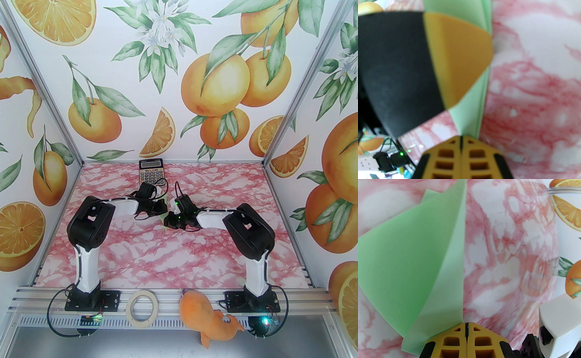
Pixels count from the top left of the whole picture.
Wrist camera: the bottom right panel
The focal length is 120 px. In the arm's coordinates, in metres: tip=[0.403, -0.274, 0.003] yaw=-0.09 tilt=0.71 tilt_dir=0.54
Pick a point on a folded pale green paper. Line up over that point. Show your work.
Folded pale green paper: at (410, 257)
Where the gripper would land: (460, 323)
Error right in the picture ≈ -0.038 m
Error up in the picture ≈ 0.054 m
Picture right, in the arm's axes = (cos(yaw), sin(yaw)) = (cos(-0.09), sin(-0.09)) = (0.996, -0.090)
Picture up, in the arm's axes = (-sin(yaw), cos(yaw)) = (0.090, 0.996)
Move = error right × picture right + error up × picture up = -0.038 × (0.996, -0.090) + 0.054 × (0.090, 0.996) = (-0.033, 0.057) m
Target = tip + move = (0.403, -0.274) + (-0.033, 0.057) = (0.370, -0.217) m
Distance to move = √((-0.033)² + 0.057²) = 0.066 m
Lined up before moving (within 0.02 m)? 0.066 ≥ 0.02, so no
